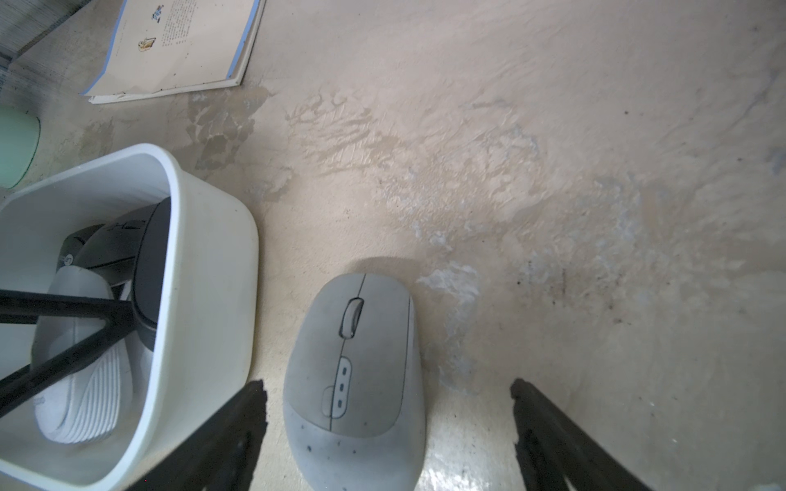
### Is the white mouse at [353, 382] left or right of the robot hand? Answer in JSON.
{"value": "left"}

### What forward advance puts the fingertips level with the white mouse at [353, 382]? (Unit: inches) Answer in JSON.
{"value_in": 0.8}

